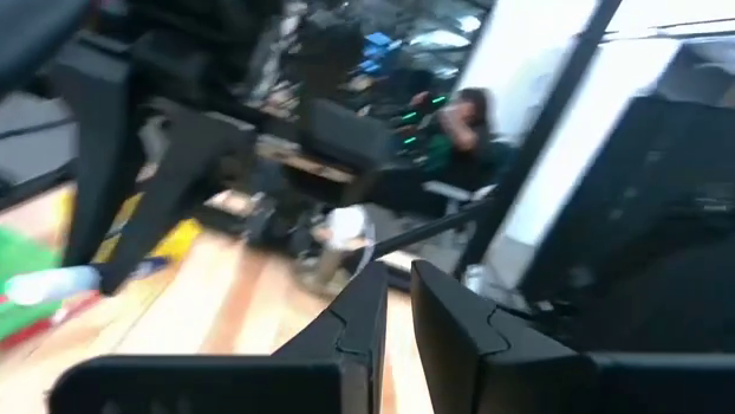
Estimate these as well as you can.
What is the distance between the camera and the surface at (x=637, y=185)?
239.0 cm
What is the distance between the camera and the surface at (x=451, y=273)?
75.2 cm
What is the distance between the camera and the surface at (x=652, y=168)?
230.9 cm
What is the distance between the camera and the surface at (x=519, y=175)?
66.8 cm
